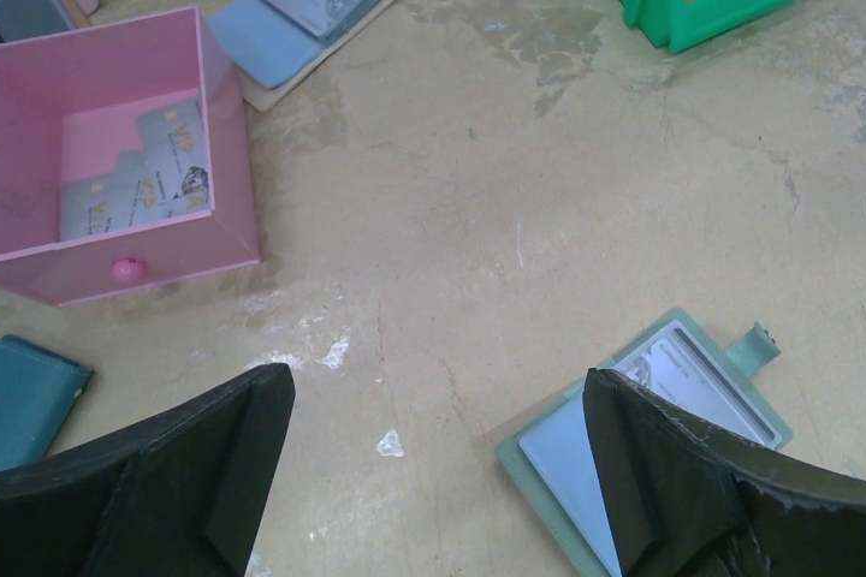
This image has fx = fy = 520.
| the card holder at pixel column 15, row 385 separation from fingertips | 327 mm. |
